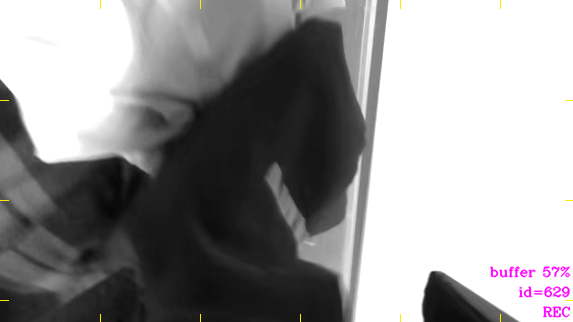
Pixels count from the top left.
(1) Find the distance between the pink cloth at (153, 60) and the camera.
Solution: Around 153 mm.
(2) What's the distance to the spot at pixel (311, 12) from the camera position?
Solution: Depth: 199 mm.
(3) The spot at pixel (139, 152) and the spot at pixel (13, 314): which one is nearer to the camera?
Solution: The spot at pixel (139, 152) sits closer.
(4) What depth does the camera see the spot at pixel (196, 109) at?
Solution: That's 178 mm.
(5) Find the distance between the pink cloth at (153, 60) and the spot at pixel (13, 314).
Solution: That's roughly 175 mm.
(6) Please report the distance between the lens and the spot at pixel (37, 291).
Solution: Around 171 mm.
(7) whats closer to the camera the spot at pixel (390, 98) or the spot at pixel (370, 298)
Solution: The spot at pixel (390, 98) is closer.
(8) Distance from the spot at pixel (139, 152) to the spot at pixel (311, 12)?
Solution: Best guess: 118 mm.
